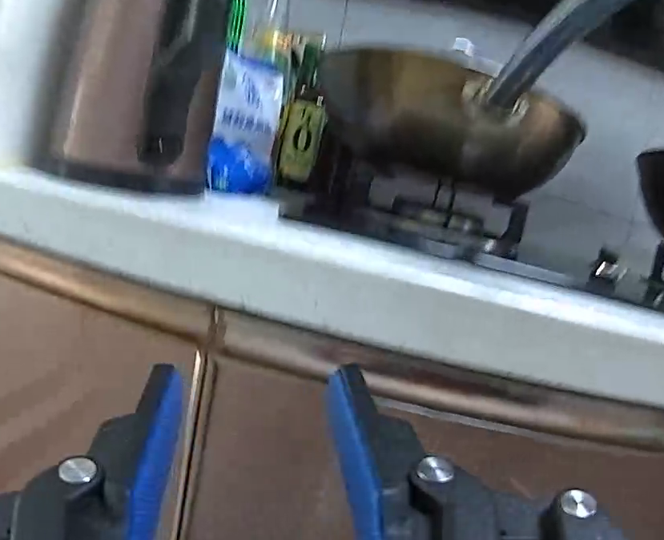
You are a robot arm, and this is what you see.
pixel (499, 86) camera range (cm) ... 37
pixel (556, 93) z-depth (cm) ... 77
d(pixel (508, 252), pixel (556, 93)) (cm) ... 44
